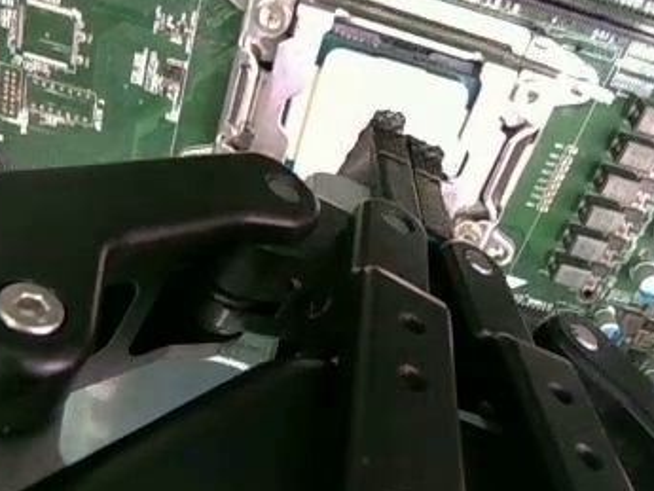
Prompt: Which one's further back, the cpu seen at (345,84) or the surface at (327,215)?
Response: The cpu seen at (345,84).

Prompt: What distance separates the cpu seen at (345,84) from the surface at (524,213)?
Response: Around 6.6 cm.

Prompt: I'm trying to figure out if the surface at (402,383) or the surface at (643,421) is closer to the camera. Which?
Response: The surface at (402,383).

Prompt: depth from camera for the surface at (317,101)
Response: Around 19.6 cm.

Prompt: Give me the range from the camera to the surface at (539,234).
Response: Around 22.1 cm.

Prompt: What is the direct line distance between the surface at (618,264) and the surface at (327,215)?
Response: Around 13.6 cm.

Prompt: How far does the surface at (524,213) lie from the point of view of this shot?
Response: Around 21.8 cm.

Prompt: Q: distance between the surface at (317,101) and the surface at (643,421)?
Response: Around 12.0 cm.

